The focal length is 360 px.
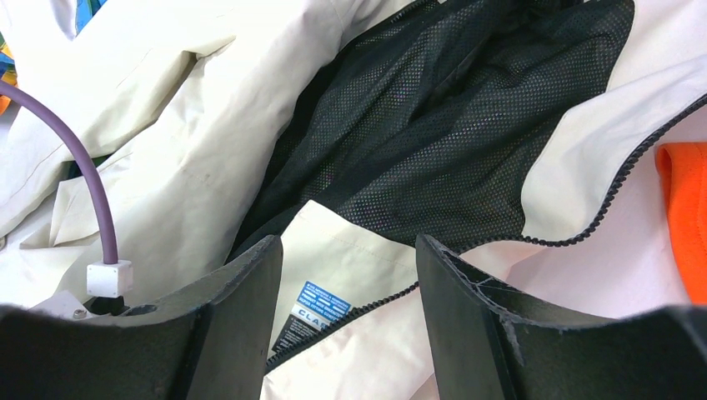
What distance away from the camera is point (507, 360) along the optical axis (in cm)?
6.3

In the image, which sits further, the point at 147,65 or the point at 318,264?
the point at 147,65

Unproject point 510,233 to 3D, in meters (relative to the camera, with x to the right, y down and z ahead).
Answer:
(0.110, 0.022, 0.249)

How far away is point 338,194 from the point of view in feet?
0.870

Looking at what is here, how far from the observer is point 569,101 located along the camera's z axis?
243 mm

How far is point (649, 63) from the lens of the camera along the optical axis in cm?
23.1

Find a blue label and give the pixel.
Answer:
(323, 300)

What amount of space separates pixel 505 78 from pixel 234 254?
0.844 feet

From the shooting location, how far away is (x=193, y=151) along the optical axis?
0.268 meters

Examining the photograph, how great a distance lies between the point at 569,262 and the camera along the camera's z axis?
0.268 m

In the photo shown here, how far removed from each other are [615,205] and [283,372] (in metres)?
0.270

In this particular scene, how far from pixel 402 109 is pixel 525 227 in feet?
0.390

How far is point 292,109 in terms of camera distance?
30.6 cm

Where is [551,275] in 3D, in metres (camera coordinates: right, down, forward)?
(0.150, 0.056, 0.269)

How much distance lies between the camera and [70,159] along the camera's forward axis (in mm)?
381

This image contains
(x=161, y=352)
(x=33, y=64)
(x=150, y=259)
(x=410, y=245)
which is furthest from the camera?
(x=33, y=64)

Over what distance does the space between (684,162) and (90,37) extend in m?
0.570

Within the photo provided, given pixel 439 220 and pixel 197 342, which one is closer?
pixel 197 342
